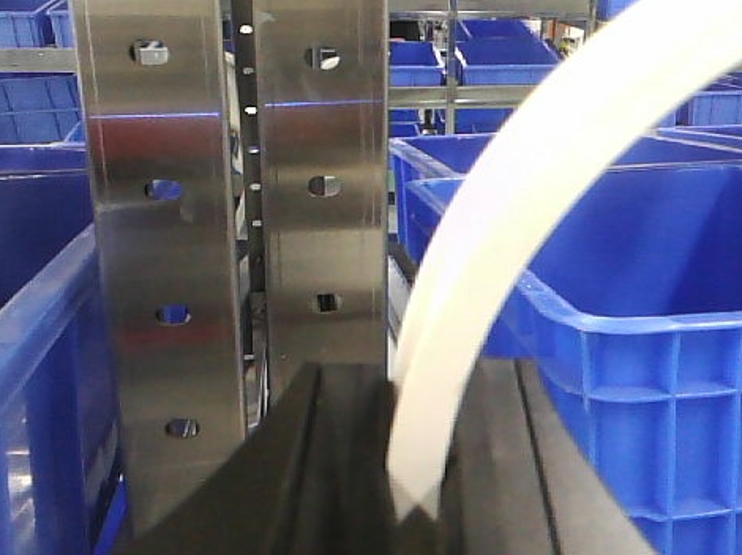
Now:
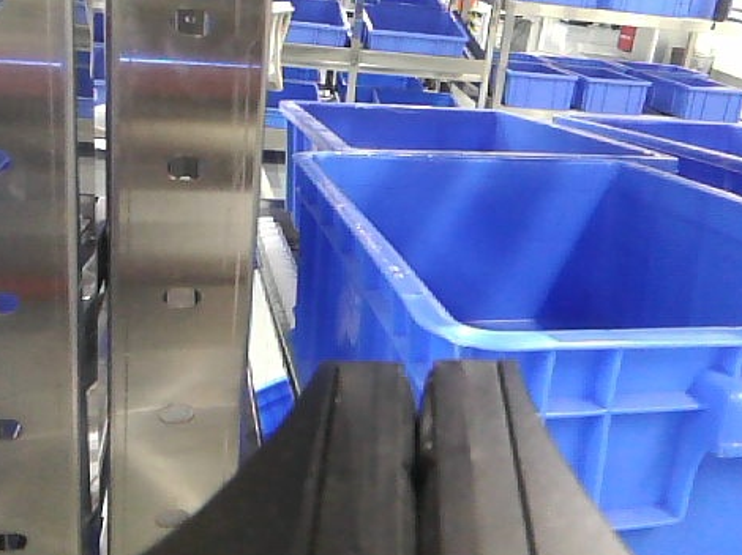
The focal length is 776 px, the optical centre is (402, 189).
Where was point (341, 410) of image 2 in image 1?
on the gripper
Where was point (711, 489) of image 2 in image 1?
out of view
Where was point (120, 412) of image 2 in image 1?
hidden
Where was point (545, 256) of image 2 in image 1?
[662, 266]
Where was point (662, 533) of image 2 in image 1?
out of view
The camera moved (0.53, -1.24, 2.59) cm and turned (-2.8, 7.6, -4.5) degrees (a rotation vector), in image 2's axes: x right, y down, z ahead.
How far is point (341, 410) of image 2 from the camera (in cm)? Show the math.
Match in image 1: it moves with the camera, so can't triangulate
Depth by eye ≈ 9.8 cm
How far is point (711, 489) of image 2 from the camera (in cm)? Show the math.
Match in image 1: out of view, so can't triangulate
Depth by eye ≈ 30.8 cm
